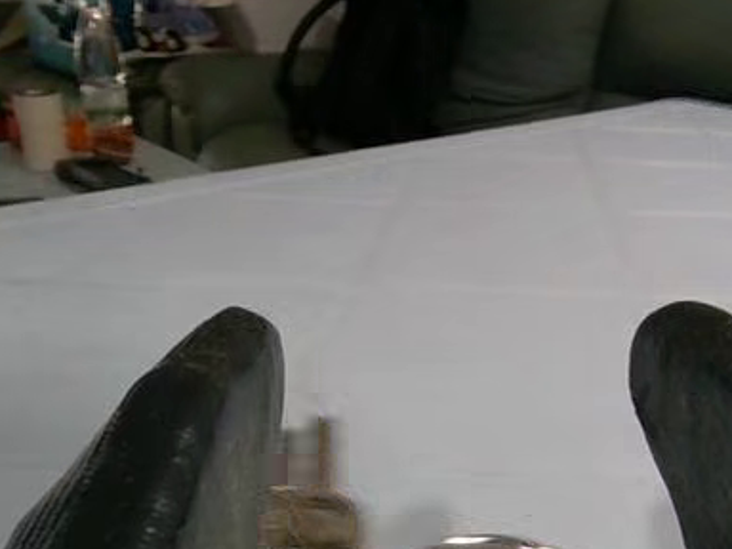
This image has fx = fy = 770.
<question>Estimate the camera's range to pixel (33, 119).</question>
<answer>Depth: 51.7 in.</answer>
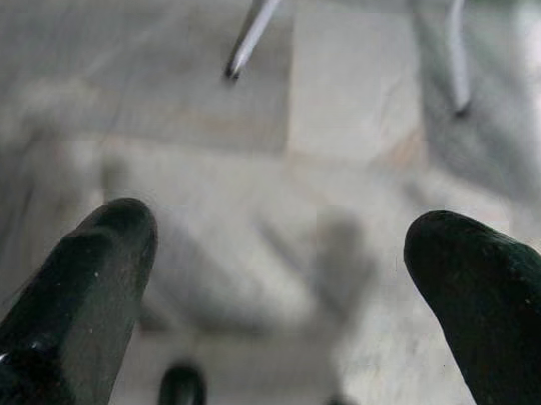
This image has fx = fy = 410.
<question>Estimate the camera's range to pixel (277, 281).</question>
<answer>Depth: 27.0 in.</answer>
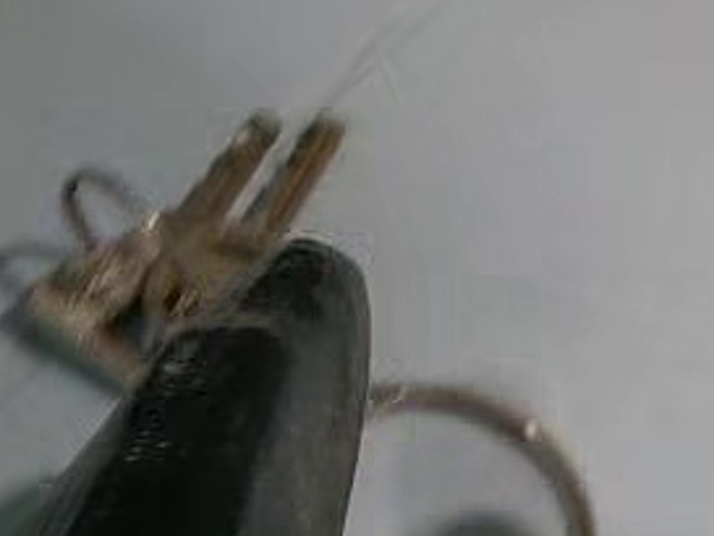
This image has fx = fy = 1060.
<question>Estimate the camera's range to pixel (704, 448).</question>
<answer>Depth: 5.9 in.</answer>
